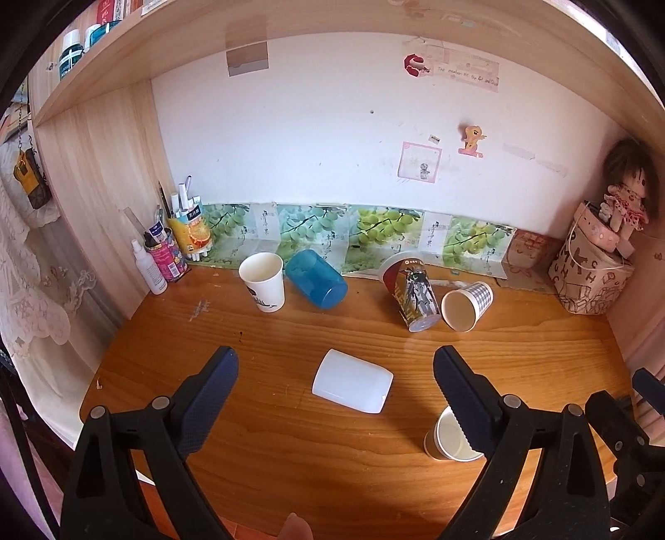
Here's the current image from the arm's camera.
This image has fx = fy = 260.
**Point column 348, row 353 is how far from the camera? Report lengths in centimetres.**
37.4

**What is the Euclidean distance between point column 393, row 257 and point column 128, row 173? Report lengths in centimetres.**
54.3

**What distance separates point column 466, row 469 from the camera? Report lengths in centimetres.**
22.9

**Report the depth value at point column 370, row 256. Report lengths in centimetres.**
53.4

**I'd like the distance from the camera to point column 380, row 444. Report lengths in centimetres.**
27.2

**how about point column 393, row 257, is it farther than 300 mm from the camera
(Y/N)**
Y.

